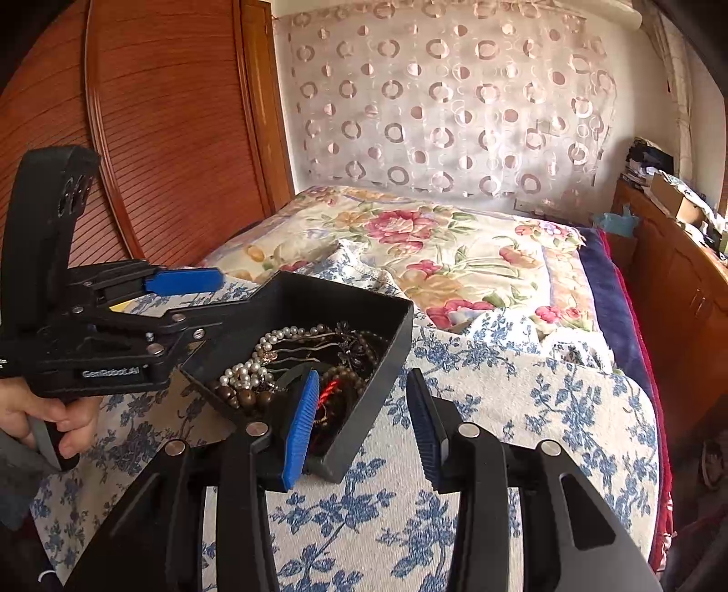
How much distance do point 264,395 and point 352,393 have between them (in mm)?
63

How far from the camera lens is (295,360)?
22.3cm

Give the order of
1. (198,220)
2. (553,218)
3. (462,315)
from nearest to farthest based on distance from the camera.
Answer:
1. (462,315)
2. (198,220)
3. (553,218)

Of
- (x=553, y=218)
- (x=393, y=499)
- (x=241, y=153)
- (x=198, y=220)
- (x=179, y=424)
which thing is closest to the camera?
(x=393, y=499)

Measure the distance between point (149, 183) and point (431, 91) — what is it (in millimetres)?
1670

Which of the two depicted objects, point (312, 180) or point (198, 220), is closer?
point (198, 220)

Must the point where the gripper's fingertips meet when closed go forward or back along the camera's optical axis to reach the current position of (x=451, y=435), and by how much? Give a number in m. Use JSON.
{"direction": "back", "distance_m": 0.053}

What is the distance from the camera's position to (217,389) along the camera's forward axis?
176mm

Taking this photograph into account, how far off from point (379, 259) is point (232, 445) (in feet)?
2.752

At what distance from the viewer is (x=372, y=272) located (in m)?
0.798

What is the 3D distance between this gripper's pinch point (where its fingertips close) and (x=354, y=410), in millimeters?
22

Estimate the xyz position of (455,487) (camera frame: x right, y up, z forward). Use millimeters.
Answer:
(26, -50, 64)

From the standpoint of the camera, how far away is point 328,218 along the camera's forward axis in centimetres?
114.2

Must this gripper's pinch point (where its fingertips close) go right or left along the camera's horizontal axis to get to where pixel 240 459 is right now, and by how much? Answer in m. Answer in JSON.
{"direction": "left", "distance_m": 0.034}

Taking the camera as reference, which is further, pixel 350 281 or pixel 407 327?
pixel 350 281

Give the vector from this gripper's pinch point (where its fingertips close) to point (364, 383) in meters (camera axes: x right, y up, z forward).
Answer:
(0.000, -0.016, 0.059)

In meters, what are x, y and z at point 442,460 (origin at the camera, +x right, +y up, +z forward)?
(0.023, -0.044, 0.070)

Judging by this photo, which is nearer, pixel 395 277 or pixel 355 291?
pixel 355 291

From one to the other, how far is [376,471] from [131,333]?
0.535ft

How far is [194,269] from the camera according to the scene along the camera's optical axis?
0.174m

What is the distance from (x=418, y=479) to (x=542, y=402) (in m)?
0.116

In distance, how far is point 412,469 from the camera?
0.161 m

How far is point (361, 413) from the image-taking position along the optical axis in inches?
6.05

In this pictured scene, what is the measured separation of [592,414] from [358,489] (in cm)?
19.4

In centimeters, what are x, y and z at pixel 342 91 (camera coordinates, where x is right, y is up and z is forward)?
(-14.3, 153.3, 155.9)

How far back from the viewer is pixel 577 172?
1262 millimetres

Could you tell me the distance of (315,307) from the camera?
0.801 ft
